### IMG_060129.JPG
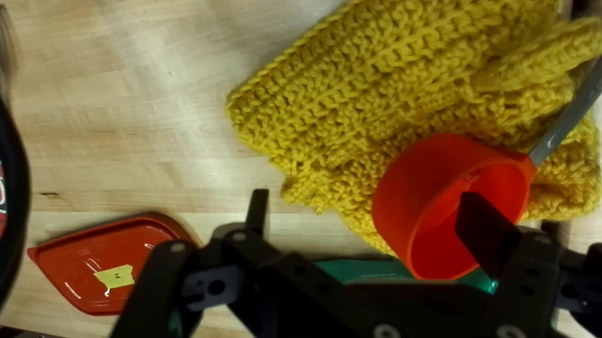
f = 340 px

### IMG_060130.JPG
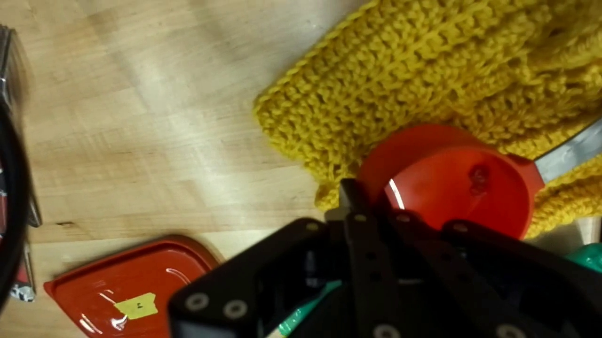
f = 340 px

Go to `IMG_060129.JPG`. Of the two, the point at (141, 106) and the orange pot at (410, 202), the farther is the point at (141, 106).
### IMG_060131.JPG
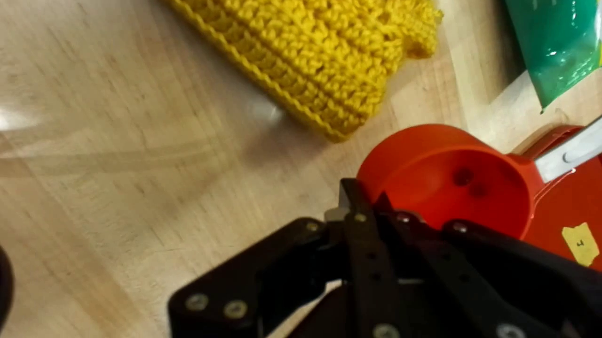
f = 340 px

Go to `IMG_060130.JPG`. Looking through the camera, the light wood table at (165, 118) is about 10in away.
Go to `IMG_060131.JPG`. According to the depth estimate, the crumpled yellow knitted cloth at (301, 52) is 6in from the camera.
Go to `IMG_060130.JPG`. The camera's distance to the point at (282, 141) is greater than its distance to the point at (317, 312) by 4in.
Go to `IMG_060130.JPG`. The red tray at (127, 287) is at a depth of 14in.
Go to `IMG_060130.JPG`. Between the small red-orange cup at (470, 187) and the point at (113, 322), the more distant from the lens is the point at (113, 322).
